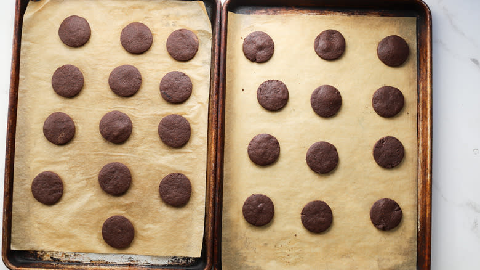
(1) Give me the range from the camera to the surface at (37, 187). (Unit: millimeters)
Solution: I'd estimate 641 millimeters.
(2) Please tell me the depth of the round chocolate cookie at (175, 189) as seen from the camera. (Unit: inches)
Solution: Maybe 25.3 inches.
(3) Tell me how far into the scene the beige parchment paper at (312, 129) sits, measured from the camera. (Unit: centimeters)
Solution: It's 65.7 centimeters away.
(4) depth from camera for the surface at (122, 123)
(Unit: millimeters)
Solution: The depth is 644 millimeters.
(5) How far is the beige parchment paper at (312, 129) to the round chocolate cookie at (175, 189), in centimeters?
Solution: ~23.2 centimeters
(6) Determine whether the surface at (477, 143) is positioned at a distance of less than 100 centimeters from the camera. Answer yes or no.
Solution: yes
